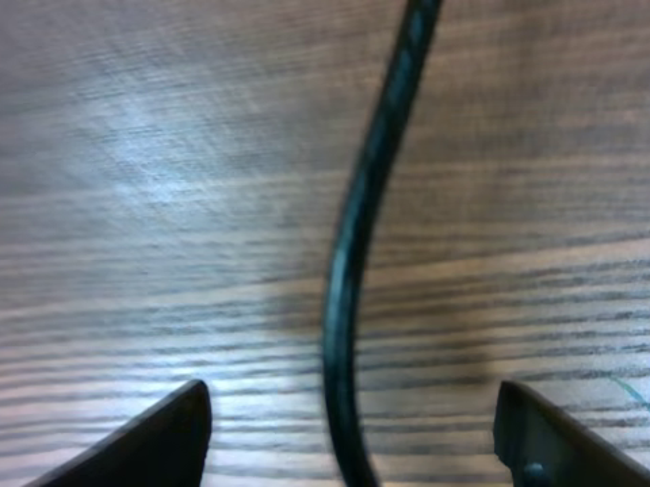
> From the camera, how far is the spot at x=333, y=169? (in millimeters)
~97mm
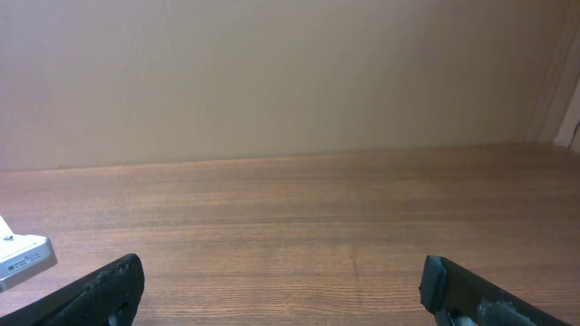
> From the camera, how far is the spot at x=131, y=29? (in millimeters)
~533mm
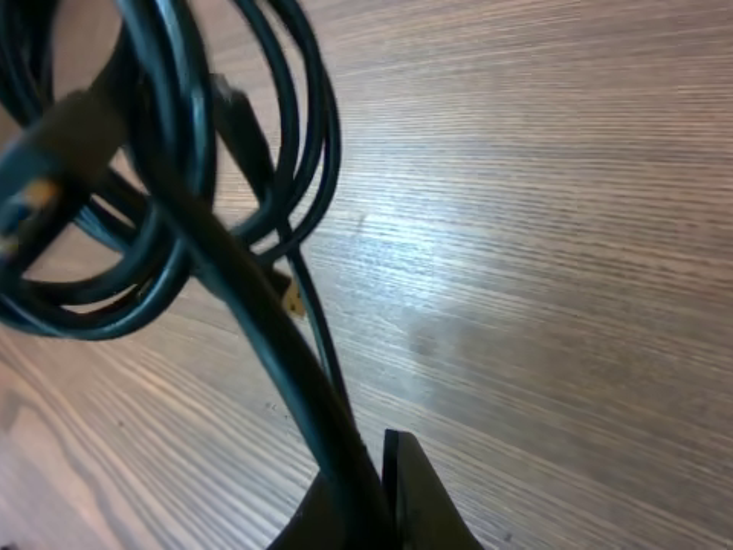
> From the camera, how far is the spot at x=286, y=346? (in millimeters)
~64mm
